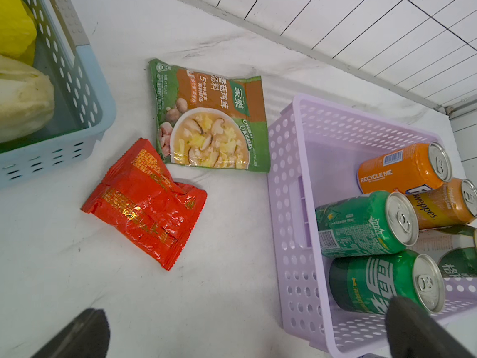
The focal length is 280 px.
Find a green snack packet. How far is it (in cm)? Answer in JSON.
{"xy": [210, 110], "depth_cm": 33.9}
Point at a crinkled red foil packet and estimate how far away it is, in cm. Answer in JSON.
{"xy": [151, 207], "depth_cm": 26.4}
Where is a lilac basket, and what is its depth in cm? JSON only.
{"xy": [326, 137], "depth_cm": 42.7}
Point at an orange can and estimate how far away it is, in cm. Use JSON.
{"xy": [409, 170], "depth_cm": 38.2}
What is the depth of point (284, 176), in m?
0.331
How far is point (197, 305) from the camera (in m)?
0.282
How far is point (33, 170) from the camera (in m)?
0.221
